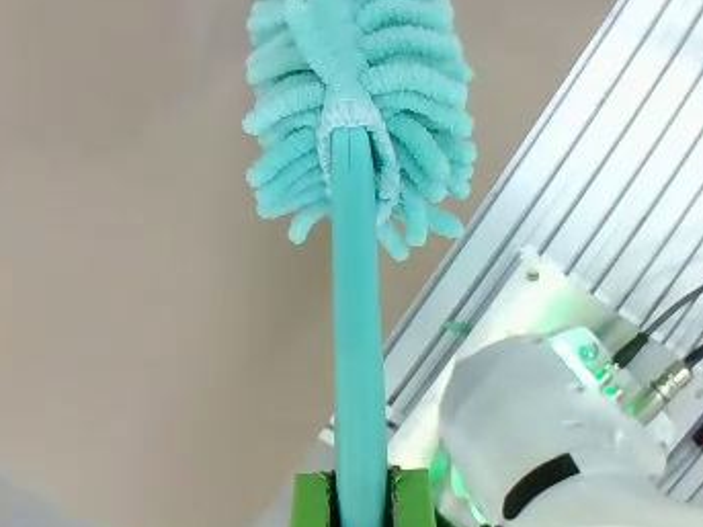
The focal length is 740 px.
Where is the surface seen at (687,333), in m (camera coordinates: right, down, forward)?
(0.302, 0.060, 0.622)

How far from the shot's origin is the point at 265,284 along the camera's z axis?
45.5cm

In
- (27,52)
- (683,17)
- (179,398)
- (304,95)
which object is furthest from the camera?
(683,17)

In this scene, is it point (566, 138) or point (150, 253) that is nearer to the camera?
point (150, 253)

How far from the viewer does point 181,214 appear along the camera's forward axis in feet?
1.443

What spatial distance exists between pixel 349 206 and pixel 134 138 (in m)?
0.283

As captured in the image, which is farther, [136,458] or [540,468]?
[136,458]

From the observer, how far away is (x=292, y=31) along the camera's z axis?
0.196m

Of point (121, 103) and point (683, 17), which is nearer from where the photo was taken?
point (121, 103)

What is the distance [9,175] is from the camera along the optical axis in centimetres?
42.6

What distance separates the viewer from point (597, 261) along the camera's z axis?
0.603 metres

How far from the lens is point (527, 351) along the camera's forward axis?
586mm

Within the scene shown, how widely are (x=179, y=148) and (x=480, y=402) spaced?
0.299 meters

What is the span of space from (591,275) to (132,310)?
37.2cm

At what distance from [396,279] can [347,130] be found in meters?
0.275

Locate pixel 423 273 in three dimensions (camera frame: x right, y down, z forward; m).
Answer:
(0.044, 0.006, 0.458)

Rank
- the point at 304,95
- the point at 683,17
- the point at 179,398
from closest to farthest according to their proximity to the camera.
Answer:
the point at 304,95
the point at 179,398
the point at 683,17

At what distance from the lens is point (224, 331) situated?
0.462m

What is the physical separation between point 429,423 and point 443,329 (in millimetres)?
84

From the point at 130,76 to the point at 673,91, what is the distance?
1.392 ft

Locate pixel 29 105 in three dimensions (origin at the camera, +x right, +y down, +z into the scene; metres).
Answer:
(-0.193, -0.097, 0.415)

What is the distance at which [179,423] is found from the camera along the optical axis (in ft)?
1.572

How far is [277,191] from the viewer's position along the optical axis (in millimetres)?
206
